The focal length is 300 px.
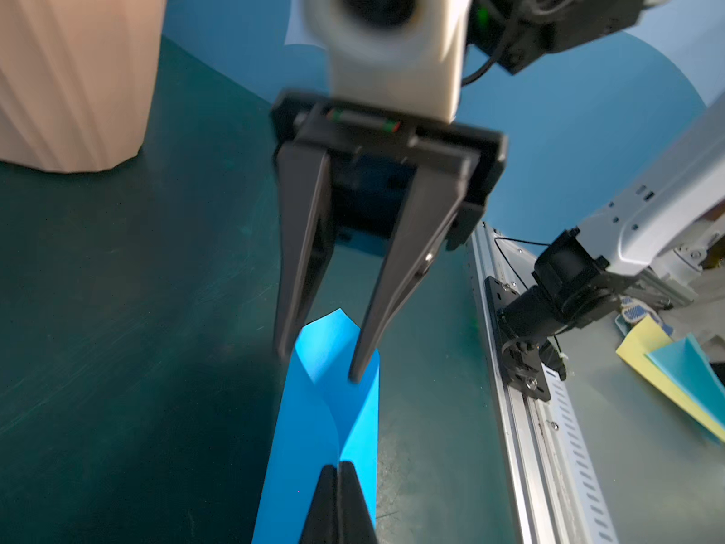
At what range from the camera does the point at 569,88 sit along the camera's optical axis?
52.4cm

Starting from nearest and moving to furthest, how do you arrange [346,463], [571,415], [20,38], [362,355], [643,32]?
[346,463] → [362,355] → [20,38] → [571,415] → [643,32]

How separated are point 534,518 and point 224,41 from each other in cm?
68.7

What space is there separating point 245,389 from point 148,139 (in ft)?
0.918

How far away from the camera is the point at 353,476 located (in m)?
0.082

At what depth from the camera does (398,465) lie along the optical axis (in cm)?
23.9

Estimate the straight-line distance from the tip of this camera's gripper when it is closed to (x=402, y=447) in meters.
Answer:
0.183

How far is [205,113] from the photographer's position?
40.1cm

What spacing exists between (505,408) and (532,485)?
0.220 ft

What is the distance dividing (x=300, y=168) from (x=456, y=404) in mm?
275

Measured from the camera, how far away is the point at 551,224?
0.665 metres

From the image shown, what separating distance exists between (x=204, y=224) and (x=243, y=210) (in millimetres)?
48

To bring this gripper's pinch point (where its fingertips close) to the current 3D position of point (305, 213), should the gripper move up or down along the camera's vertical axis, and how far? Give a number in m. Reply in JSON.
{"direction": "up", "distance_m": 0.076}

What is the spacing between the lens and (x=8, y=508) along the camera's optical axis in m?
0.126

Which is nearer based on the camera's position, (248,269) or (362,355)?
(362,355)

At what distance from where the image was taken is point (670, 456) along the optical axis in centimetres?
45.1

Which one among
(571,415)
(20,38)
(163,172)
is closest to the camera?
(20,38)

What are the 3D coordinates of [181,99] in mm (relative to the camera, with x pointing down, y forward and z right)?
(-212, 394, -241)

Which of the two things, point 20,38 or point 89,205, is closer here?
point 20,38

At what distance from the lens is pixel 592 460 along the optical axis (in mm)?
362

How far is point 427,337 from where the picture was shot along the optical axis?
350 millimetres

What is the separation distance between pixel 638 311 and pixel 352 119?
2.521 feet

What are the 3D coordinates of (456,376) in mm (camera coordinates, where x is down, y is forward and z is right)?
(108, 335, 100)

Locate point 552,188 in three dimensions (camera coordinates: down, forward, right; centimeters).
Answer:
(-14.7, 61.8, 35.8)

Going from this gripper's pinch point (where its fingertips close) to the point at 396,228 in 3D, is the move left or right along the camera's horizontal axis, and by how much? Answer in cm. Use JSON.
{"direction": "right", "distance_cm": 2.0}

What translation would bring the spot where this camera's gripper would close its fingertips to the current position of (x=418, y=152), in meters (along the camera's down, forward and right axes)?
(-0.100, 0.036, 0.030)
